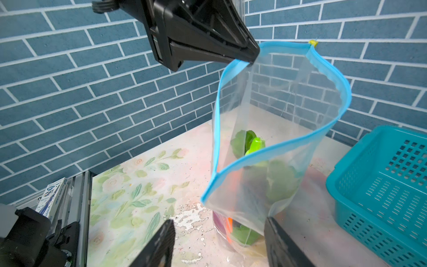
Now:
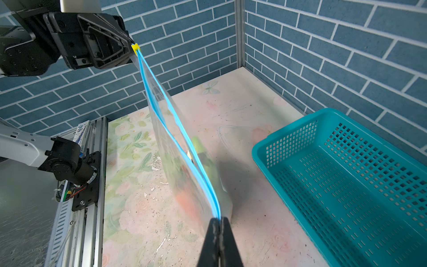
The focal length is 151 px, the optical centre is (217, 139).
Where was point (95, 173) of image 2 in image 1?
[68, 263]
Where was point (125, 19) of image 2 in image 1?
[127, 56]
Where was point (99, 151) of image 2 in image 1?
[76, 222]
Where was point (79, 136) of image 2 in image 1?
[47, 203]
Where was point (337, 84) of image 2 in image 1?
[376, 101]
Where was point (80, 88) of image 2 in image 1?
[59, 136]
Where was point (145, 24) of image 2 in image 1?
[150, 61]
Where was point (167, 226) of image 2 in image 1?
out of view
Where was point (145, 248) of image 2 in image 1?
out of view
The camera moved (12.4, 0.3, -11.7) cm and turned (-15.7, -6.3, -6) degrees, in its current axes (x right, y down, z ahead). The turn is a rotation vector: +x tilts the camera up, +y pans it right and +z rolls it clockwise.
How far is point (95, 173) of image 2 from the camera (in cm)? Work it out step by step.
Same point in image 1: (68, 263)
Lens distortion: small, but non-square pixels can throw off triangulation
Estimated depth ≈ 50.0 cm
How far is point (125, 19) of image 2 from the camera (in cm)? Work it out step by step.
Same point in image 1: (127, 56)
Lens distortion: small, but non-square pixels can throw off triangulation
Estimated depth ≈ 52.8 cm
